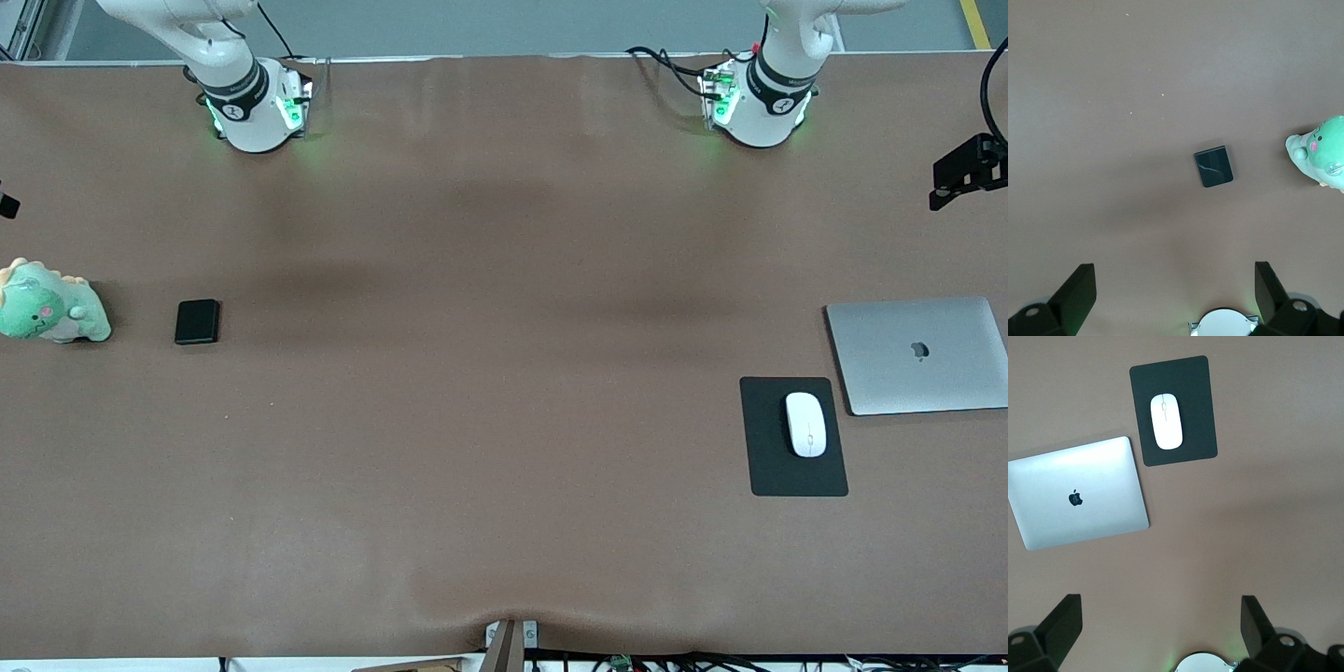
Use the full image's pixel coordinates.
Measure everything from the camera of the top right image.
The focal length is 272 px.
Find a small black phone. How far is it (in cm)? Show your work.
Position in the image: (1213, 167)
Endpoints: (1208, 149), (1219, 184)
Size in pixels = √((1219 - 1208)² + (184 - 149)²) = 37 px
True size ≈ 8.4 cm
Distance = focal length × true size / size in pixels = 272 × 8.4 / 37 = 61.8 cm
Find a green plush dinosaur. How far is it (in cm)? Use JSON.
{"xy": [1330, 153], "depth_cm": 43.2}
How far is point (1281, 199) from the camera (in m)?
0.63
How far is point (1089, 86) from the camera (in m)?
0.60
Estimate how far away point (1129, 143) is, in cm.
62.7
